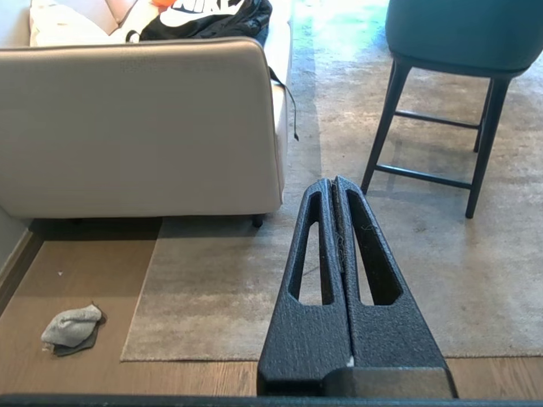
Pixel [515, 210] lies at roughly 1.191 m from the camera.
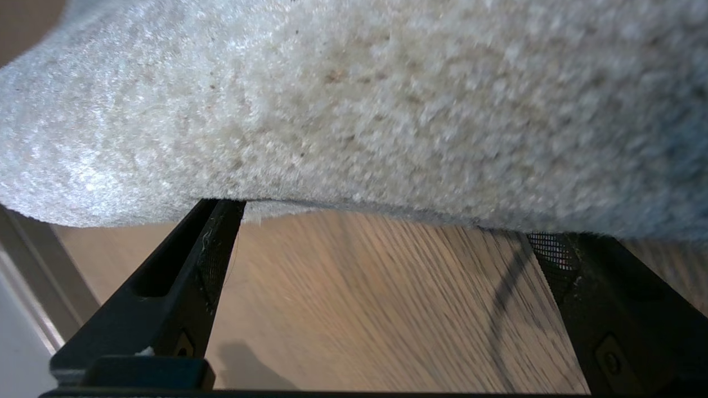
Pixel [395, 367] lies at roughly 0.222 m from the camera.
